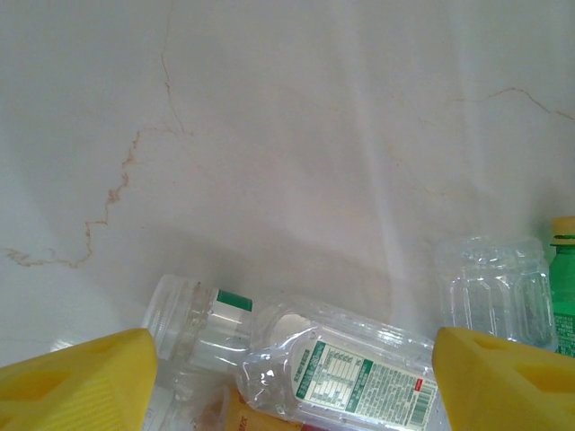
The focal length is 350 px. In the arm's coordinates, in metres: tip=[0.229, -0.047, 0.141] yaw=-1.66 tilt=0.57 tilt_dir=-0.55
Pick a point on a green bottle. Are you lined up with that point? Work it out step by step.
Green bottle: pixel (561, 269)
Spot straight below the gripper: (237, 283)
Gap right in the picture ≈ 0.219 m
Gap up in the picture ≈ 0.001 m
Picture right, in the arm's axes = (cos(yaw), sin(yaw)) = (cos(-1.66), sin(-1.66)) = (-0.089, -0.996)
Picture up, in the arm's axes = (-sin(yaw), cos(yaw)) = (0.996, -0.089)
Move = gap right * picture right + gap up * picture up = 0.219 * (-0.089, -0.996) + 0.001 * (0.996, -0.089) = (-0.018, -0.218) m
New position = tip + move = (0.229, -0.047) + (-0.018, -0.218) = (0.211, -0.265) m
Length of the move = sqrt((-0.018)^2 + (-0.218)^2) = 0.219 m
Lined up (within 0.02 m)? 0.219 >= 0.02, so no
